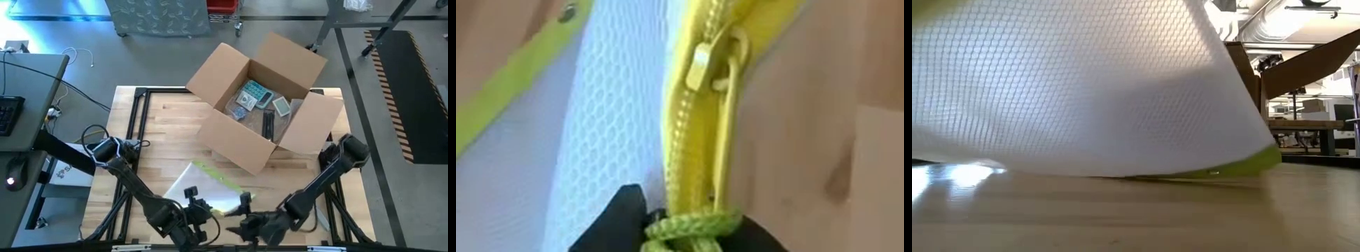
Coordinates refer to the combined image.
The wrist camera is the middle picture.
Q1. The spot at [856, 156] is how far from the spot at [537, 95], in inches?
A1. ~7 in

Q2. The spot at [557, 55] is how far from the spot at [815, 98], in inches?
A2. ~6 in

Q3. The spot at [537, 92] is how far from the spot at [752, 196], in inches?
A3. ~5 in

Q4. Range to the spot at [752, 196], in inches?
A4. ~10 in

Q5. Estimate the distance between the camera and the spot at [537, 95]. [inches]
A5. ~11 in

Q6. What depth would a depth sensor at the camera report for the spot at [537, 92], in inches?
A6. ~11 in

Q7. Guess how far the spot at [856, 156] is from the lens. [inches]
A7. ~10 in

Q8. Estimate the distance between the camera and the spot at [815, 98]. [inches]
A8. ~11 in

